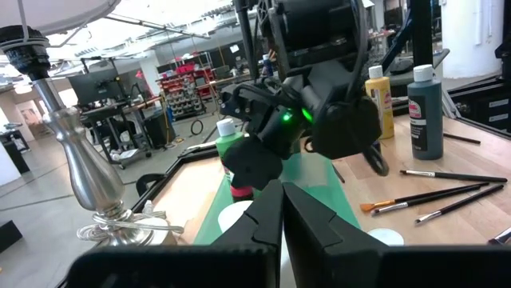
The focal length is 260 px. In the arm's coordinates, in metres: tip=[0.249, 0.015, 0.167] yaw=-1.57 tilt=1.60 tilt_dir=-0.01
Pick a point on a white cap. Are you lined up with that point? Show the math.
White cap: pixel (423, 71)
Going straight down, the gripper lands: below the image
Gap right in the image: about 0.271 m
Gap up in the image: about 0.356 m
Image right, in the arm's axes = (cos(yaw), sin(yaw)) = (cos(-1.57), sin(-1.57)) = (0.001, -1.000)
Image up, in the arm's axes = (-sin(yaw), cos(yaw)) = (1.000, 0.001)
Move = gap right * image right + gap up * image up = 0.271 * (0.001, -1.000) + 0.356 * (1.000, 0.001) = (0.356, -0.271) m
Target = tip + move = (0.249, 0.015) + (0.356, -0.271) = (0.605, -0.256) m
Length of the move = sqrt(0.356^2 + (-0.271)^2) = 0.447 m
Lined up (within 0.02 m)? 0.447 >= 0.02, so no
